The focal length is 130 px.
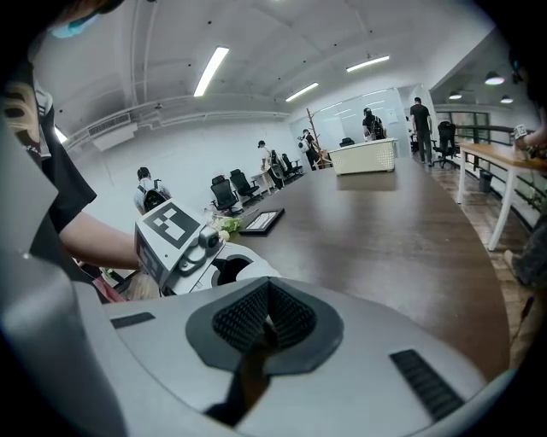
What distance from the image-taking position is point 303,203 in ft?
1.62

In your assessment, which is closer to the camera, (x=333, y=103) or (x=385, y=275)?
(x=385, y=275)

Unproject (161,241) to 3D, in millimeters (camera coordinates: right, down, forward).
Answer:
(-114, 27, 107)

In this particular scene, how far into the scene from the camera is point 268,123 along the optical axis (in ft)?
14.87

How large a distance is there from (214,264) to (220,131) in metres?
4.54

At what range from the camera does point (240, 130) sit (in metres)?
3.87

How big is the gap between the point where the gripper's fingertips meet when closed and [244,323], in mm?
42

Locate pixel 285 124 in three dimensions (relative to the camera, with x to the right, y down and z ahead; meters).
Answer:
(0.604, -4.072, 5.055)

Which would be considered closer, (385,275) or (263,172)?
(385,275)

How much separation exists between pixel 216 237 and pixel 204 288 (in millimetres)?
66

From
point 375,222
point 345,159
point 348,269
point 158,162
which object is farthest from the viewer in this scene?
point 158,162

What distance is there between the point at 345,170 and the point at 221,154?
3842 millimetres

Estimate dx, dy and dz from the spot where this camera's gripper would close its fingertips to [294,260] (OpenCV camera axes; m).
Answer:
(0.051, 0.038, 0.141)

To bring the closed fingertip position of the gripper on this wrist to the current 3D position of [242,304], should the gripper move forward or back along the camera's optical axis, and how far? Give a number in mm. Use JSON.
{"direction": "back", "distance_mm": 35}

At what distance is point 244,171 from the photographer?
4.03 m

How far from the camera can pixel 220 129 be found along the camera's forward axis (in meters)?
3.45

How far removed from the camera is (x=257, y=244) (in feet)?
1.14

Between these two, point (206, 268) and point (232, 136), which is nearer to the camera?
point (206, 268)

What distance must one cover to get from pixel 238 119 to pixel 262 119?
1068mm

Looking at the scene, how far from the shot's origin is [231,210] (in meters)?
3.36

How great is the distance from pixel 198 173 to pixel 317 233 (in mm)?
3787

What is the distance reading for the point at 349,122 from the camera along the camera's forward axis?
3.45 m

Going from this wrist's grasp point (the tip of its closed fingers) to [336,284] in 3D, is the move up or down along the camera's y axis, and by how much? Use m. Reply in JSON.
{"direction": "down", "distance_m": 0.051}

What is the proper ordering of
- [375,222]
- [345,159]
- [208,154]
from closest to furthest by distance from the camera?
[375,222] < [345,159] < [208,154]

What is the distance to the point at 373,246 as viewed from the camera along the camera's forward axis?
0.651ft

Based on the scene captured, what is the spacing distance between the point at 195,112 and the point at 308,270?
4252 millimetres

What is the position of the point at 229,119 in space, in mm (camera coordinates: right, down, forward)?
(-1424, -3207, 3602)
